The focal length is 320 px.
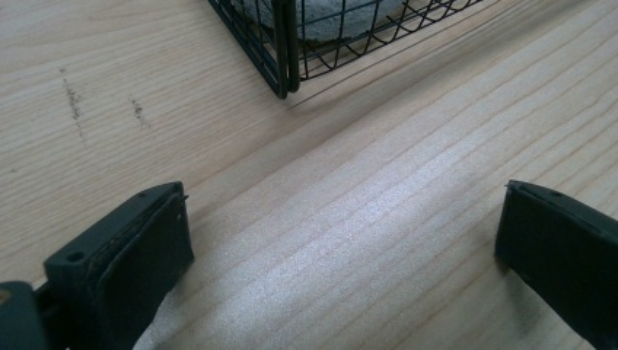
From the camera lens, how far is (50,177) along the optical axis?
0.111 m

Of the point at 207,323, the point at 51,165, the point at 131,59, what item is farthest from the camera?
the point at 131,59

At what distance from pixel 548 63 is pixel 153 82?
0.546 ft

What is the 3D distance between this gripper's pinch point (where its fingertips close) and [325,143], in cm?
2.0

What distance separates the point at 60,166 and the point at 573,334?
16.6 centimetres

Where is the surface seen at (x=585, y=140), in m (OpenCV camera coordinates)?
(0.101, -0.013, 0.115)

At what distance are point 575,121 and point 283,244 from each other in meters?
0.118

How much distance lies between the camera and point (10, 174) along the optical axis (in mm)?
112

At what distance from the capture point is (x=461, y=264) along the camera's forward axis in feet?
0.316

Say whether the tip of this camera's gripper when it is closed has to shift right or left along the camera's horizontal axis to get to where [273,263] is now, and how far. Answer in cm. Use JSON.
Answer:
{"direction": "left", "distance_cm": 2.1}

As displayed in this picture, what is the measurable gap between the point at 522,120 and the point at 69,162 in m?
0.170

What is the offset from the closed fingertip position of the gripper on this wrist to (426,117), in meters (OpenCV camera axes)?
(0.035, -0.030, 0.008)

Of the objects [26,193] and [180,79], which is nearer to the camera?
[26,193]

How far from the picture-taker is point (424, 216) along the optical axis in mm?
103

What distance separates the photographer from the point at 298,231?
10.2 cm

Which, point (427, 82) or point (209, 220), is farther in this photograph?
point (427, 82)

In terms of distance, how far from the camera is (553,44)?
13.8cm

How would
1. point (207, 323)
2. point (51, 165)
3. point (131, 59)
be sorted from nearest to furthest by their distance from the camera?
point (207, 323)
point (51, 165)
point (131, 59)

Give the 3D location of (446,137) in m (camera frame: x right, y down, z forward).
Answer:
(0.051, -0.014, 0.117)

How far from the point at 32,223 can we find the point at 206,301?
6.5 centimetres

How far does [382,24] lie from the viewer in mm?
145

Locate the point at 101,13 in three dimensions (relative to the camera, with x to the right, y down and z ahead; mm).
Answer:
(-99, -77, 150)

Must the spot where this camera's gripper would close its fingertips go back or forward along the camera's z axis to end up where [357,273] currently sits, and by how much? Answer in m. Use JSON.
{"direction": "back", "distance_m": 0.018}

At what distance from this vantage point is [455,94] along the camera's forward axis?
12.6 cm

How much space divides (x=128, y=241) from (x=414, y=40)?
136 millimetres

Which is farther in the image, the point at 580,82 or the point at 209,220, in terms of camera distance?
the point at 580,82

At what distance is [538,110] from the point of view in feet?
0.400
